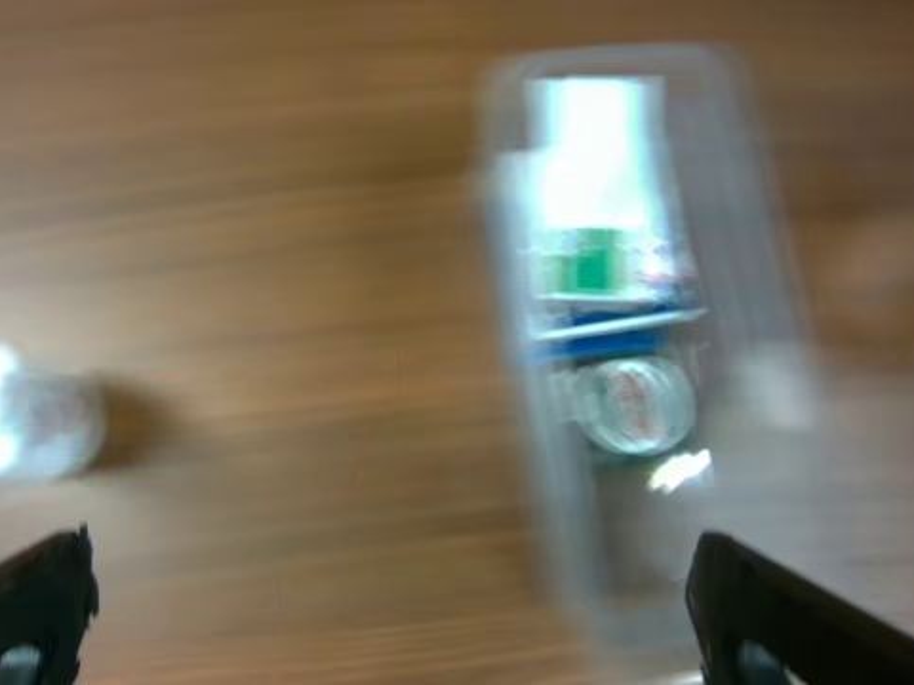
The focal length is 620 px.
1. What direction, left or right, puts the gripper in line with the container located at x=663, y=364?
Right.
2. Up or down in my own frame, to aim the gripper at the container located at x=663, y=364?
Down.
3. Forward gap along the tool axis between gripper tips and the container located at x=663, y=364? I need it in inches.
About 10.4 inches.
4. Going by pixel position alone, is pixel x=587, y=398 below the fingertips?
No.
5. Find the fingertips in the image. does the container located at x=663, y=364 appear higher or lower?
Higher.
